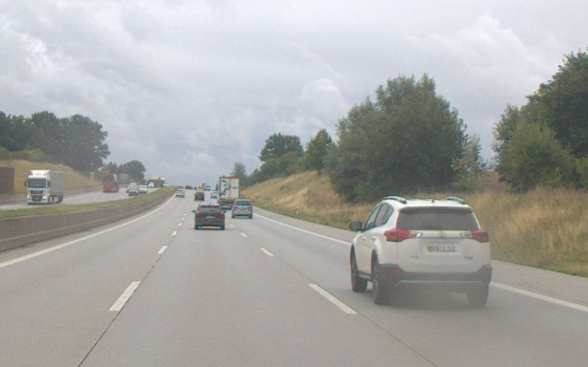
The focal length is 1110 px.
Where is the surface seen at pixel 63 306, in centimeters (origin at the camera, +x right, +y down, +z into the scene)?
(-345, 175, 1648)

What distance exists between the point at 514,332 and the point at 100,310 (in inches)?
230

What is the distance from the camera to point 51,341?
1217 cm

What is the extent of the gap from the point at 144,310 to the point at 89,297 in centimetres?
239

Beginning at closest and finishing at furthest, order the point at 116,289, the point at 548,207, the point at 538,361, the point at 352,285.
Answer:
the point at 538,361 → the point at 116,289 → the point at 352,285 → the point at 548,207

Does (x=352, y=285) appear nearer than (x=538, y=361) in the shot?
No

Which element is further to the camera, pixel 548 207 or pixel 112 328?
pixel 548 207

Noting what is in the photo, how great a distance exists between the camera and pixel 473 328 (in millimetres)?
14662

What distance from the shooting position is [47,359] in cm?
1093

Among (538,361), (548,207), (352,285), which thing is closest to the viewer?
(538,361)

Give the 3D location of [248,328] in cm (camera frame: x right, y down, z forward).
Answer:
(-57, 173, 1388)

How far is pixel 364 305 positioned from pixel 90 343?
247 inches

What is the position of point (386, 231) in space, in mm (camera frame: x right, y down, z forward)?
(1478, 730, 18017)

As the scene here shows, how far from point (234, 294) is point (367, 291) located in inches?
90.3

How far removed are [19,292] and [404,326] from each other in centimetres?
734

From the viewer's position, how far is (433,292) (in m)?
15.9

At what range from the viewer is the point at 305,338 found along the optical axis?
13.1 meters

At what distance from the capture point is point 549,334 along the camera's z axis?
14.0 meters

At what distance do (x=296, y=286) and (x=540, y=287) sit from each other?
16.4ft

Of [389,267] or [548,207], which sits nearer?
[389,267]

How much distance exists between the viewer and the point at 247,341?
41.2ft

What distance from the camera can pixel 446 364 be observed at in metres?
11.2

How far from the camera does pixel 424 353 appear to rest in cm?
1195
